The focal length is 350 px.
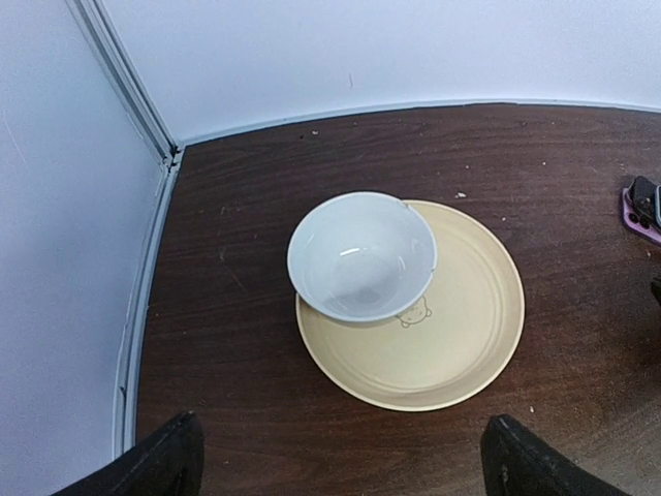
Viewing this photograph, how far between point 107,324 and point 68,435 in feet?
0.466

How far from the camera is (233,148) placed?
458 mm

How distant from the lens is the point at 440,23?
38.2 centimetres

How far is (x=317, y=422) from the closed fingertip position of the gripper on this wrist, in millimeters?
193

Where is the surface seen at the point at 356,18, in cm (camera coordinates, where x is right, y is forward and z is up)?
(2.2, 37.6, 31.0)

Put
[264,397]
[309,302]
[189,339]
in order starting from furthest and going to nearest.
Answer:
[189,339] → [264,397] → [309,302]

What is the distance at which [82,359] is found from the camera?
0.932ft

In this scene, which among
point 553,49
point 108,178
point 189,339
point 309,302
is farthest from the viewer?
point 553,49

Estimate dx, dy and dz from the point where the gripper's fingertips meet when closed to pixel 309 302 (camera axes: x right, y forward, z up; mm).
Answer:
(-23, 158, 21)

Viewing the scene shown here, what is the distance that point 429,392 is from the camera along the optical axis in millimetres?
259

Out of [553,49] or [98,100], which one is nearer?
[98,100]

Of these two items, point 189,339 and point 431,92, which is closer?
point 189,339

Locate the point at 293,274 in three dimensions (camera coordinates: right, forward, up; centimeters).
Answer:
(-3.5, 26.5, -1.2)

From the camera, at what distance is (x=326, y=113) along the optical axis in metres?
0.478

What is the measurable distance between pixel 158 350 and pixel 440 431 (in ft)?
0.910

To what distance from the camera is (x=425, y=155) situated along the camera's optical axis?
1.342 feet

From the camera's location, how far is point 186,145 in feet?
1.632

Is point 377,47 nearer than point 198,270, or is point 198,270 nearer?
point 198,270

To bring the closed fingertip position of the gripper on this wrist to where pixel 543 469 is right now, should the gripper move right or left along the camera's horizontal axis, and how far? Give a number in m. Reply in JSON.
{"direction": "right", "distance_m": 0.045}

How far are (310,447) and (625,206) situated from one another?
447mm

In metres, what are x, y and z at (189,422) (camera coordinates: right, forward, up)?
(-0.044, 0.087, -0.048)

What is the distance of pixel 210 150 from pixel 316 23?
0.761 ft

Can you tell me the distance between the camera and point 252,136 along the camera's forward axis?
46.6 centimetres

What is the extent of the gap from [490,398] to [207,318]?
274 millimetres

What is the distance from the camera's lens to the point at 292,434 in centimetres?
26.2

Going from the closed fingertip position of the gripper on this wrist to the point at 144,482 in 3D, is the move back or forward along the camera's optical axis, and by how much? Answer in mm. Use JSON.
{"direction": "back", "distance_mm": 33}

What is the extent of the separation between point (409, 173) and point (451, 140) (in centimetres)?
8.8
